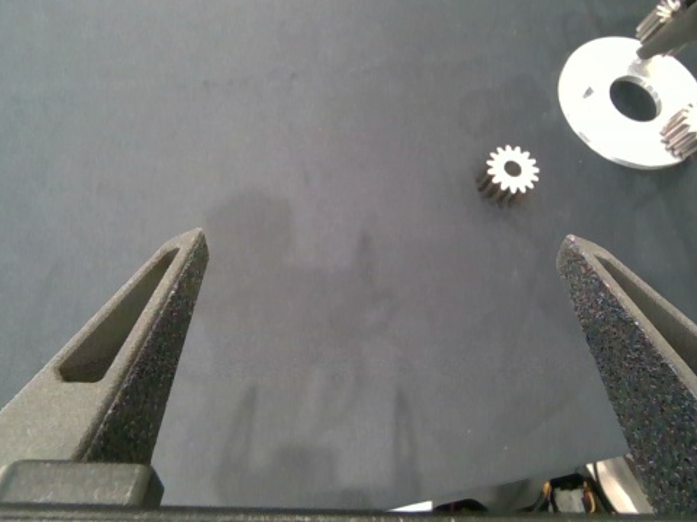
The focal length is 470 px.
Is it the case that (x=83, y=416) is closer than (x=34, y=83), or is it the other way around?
(x=83, y=416)

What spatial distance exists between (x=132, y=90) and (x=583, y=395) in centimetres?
43.1

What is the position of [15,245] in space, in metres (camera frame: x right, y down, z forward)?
(-0.241, -0.011, 0.335)

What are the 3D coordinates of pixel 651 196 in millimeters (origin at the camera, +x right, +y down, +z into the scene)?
(267, -57, 415)

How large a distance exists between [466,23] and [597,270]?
422 mm

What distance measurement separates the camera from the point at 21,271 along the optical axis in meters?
0.330

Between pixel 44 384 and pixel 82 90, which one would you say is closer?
pixel 44 384

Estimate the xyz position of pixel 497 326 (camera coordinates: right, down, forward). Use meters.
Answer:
(0.113, 0.050, 0.359)

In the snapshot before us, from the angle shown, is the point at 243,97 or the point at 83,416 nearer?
the point at 83,416

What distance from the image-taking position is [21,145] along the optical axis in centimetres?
36.1

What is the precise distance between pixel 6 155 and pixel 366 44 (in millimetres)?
314

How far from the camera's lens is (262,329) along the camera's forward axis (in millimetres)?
338

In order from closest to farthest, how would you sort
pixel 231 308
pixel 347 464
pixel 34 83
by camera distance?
1. pixel 347 464
2. pixel 231 308
3. pixel 34 83

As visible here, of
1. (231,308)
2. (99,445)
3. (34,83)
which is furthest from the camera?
(34,83)

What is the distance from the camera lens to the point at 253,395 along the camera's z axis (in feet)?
1.061

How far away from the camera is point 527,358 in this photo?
13.93 inches

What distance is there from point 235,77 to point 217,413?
277 millimetres

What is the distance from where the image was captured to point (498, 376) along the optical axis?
0.347 meters

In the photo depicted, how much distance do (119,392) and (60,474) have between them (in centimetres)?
1.5

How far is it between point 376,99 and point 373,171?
0.073 metres

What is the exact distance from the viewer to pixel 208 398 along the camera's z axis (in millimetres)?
319

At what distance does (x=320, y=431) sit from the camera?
0.321 meters

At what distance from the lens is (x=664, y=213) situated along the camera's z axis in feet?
1.347
